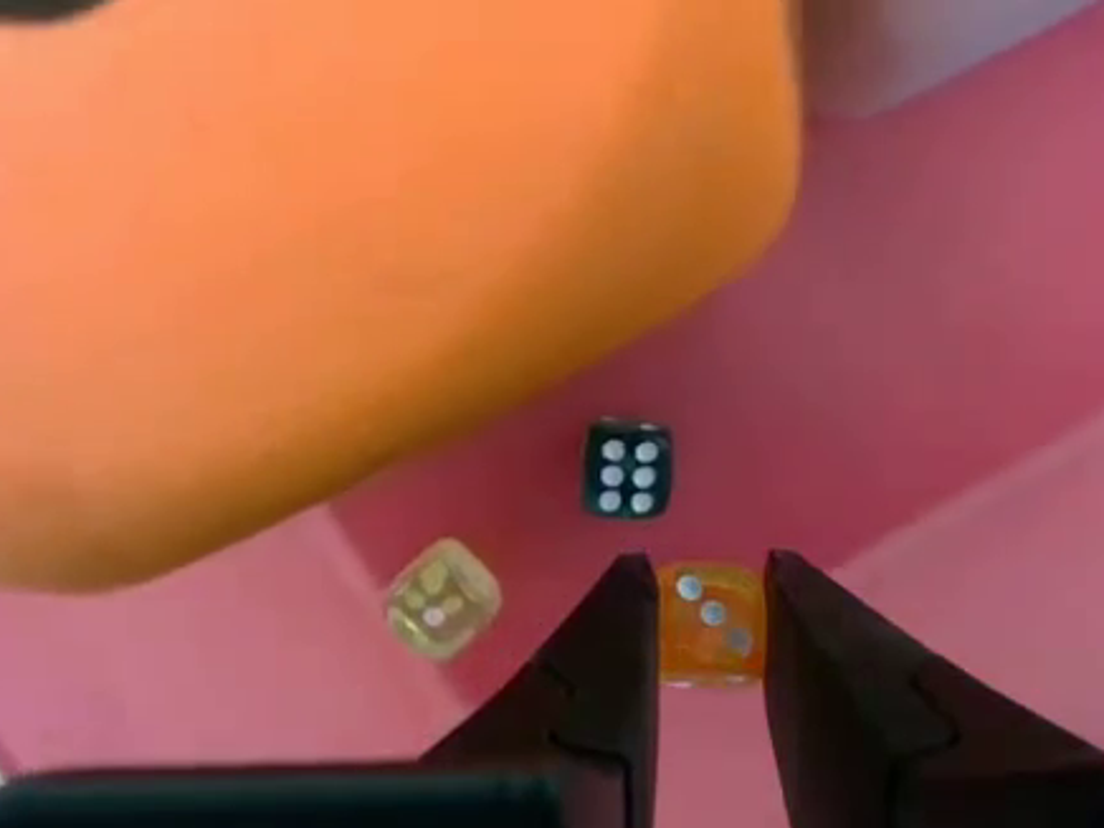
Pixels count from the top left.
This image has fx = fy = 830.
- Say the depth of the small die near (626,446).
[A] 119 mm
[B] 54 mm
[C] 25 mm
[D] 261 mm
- [A]
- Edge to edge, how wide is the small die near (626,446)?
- 12 mm
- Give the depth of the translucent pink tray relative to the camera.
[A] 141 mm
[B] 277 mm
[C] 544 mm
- [A]
